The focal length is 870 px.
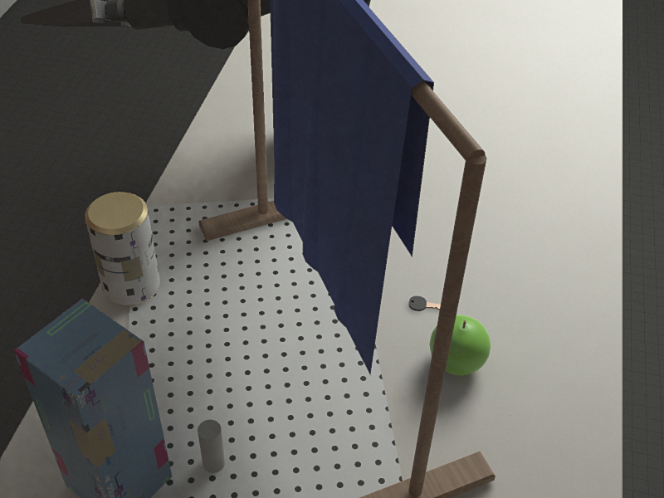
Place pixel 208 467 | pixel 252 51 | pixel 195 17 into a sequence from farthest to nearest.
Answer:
pixel 195 17 → pixel 252 51 → pixel 208 467

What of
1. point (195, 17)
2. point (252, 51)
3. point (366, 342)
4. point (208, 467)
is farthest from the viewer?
point (195, 17)

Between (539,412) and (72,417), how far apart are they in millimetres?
478

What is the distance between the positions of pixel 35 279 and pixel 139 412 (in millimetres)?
1245

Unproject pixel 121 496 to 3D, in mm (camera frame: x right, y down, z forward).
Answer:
(-189, 223, 784)

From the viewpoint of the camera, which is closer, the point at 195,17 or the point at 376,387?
the point at 376,387

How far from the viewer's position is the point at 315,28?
71.1 cm

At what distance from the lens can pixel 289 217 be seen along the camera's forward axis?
93.6 centimetres

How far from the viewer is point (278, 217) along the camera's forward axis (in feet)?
3.591

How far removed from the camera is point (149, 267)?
974 mm

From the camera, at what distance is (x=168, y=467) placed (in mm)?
833

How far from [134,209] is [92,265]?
3.414 feet

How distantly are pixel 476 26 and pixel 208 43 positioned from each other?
513mm

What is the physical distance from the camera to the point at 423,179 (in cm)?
116.6

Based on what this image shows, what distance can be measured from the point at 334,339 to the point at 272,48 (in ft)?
1.072

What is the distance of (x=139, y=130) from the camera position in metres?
2.256

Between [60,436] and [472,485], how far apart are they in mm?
385

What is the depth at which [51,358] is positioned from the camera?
0.682m

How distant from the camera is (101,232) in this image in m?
0.913

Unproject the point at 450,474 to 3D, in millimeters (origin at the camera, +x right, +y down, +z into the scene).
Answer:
(114, 218, 844)

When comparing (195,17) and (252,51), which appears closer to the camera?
(252,51)

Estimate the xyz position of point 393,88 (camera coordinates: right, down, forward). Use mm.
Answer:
(42, -111, 604)
